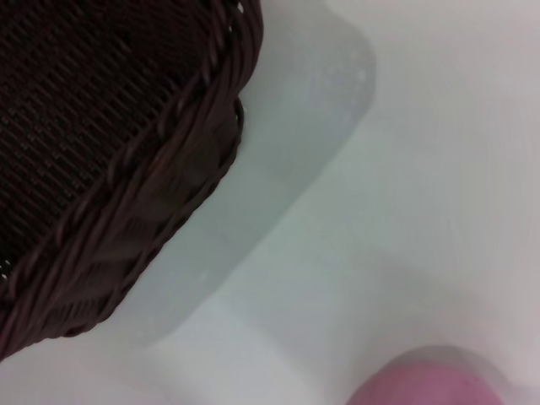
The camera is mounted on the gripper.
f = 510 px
Query: Estimate depth: the basket at column 101, row 135. In cm, please. Just the number.
Result: 29.6
Query: Which is farther out, the surface at column 316, row 34 or the surface at column 232, row 85?
Result: surface at column 316, row 34
Query: I'd like to know the distance between the surface at column 232, row 85 and the surface at column 316, row 251. In cm, please. Just the number.
Result: 12.6
